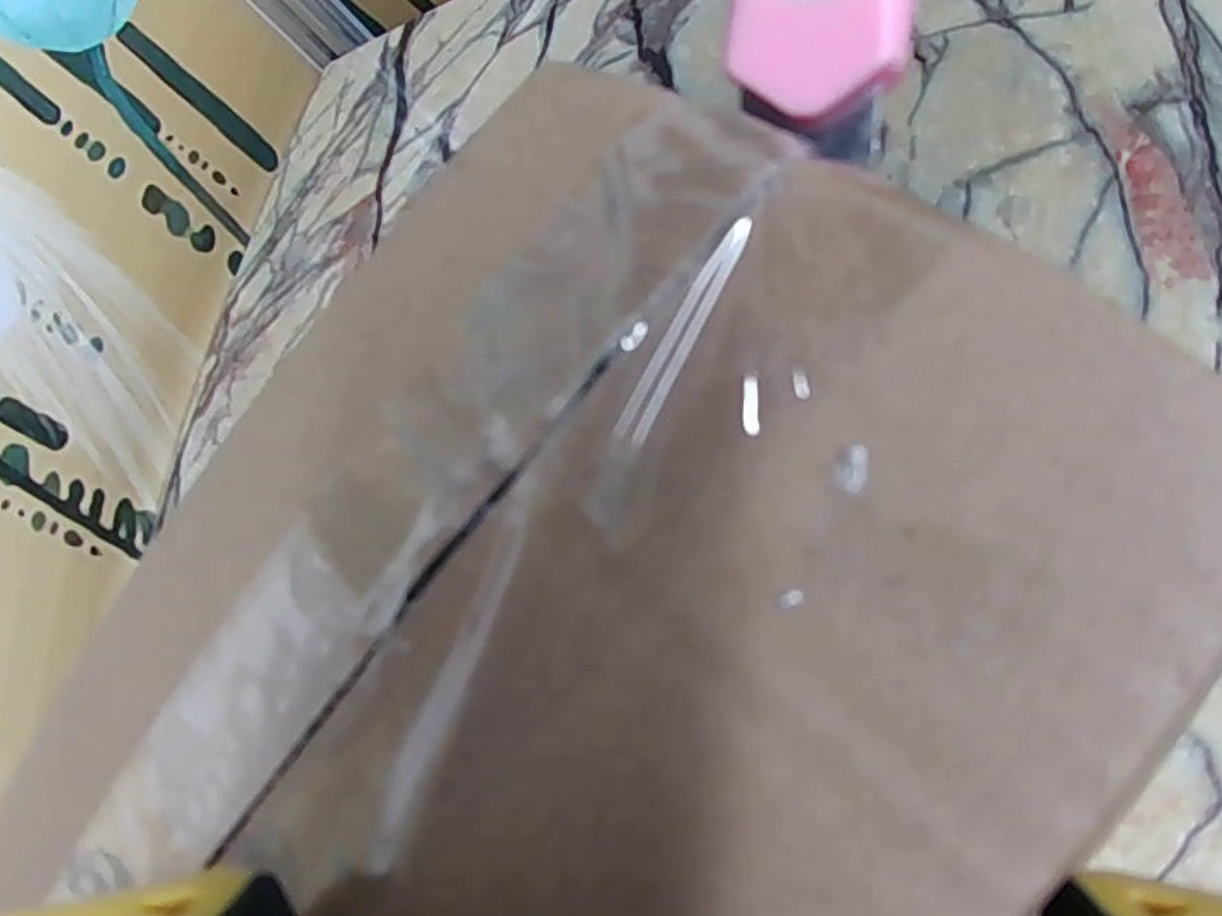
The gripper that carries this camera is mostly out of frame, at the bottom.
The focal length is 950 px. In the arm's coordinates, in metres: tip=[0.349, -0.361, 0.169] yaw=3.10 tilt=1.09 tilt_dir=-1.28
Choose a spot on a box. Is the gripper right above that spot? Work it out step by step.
Box: at (709, 577)
Going straight down, the gripper lands at: (617, 903)
Gap right in the image ~ 0.017 m
Gap up in the image ~ 0.031 m
Image right, in the arm's axes = (cos(yaw), sin(yaw)) = (cos(3.10), sin(3.10)) = (-0.999, 0.042)
Image up, in the arm's axes = (-sin(yaw), cos(yaw)) = (-0.042, -0.999)
Move = gap right * image right + gap up * image up = 0.017 * (-0.999, 0.042) + 0.031 * (-0.042, -0.999) = (-0.018, -0.030) m
New position = tip + move = (0.349, -0.361) + (-0.018, -0.030) = (0.331, -0.391) m
Distance to move = sqrt((-0.018)**2 + (-0.030)**2) = 0.035 m
Lined up (within 0.02 m)? 0.035 >= 0.02, so no
